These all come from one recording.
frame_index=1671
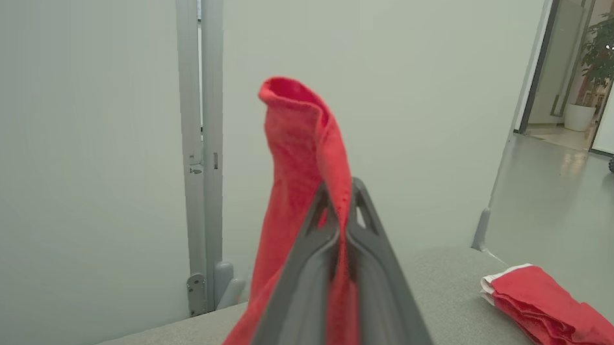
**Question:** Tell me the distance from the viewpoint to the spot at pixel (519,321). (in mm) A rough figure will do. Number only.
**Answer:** 396

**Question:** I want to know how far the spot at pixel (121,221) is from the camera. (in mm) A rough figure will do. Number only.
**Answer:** 525

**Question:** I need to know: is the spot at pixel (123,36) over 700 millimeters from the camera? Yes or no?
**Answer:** No.

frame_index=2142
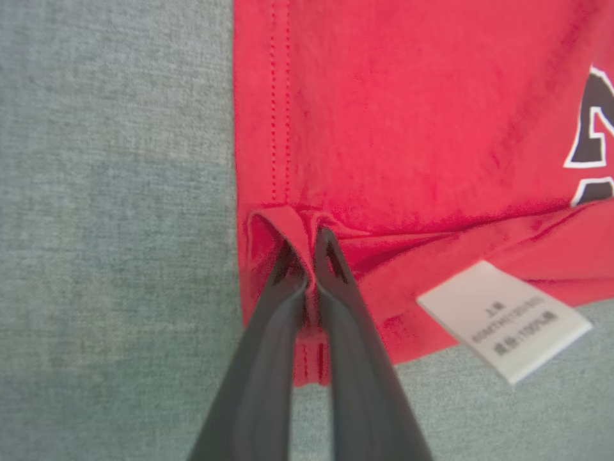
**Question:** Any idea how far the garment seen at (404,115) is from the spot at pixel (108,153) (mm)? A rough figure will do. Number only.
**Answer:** 97

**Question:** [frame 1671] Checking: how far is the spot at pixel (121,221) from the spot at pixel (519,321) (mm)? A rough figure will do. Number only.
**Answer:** 605

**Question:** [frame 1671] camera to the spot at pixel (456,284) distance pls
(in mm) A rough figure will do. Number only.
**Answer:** 491

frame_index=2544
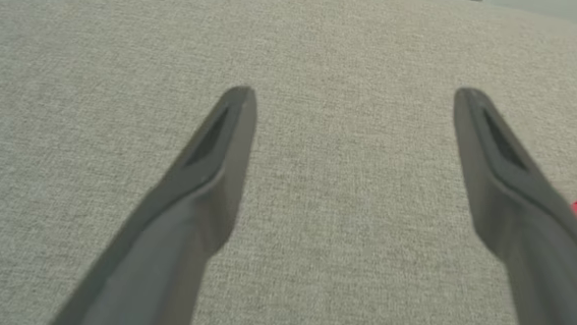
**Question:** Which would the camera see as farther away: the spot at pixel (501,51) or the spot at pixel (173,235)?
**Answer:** spot at pixel (501,51)

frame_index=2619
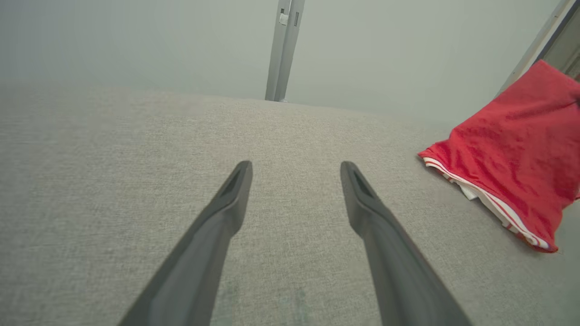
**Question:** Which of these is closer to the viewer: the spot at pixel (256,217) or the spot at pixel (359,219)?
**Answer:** spot at pixel (359,219)

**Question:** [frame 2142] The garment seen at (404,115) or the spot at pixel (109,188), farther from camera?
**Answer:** garment seen at (404,115)

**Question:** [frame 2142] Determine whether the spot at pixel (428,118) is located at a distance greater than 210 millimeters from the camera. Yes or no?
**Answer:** No.

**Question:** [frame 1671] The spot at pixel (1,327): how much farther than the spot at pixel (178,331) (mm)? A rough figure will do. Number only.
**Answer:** 144

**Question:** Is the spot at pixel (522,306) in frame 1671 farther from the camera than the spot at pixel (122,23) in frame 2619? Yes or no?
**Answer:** No.

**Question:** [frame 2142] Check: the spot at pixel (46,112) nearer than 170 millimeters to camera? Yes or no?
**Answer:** Yes.

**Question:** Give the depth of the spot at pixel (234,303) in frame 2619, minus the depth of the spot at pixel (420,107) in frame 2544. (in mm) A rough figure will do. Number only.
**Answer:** -153

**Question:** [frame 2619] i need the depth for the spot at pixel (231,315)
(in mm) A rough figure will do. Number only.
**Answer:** 137

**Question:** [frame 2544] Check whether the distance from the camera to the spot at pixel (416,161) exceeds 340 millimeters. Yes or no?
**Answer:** No.

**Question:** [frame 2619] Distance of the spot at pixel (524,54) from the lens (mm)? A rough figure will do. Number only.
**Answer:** 800

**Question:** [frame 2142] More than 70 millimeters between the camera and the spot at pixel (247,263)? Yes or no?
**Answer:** Yes.

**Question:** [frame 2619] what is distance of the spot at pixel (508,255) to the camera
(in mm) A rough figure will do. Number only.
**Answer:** 227

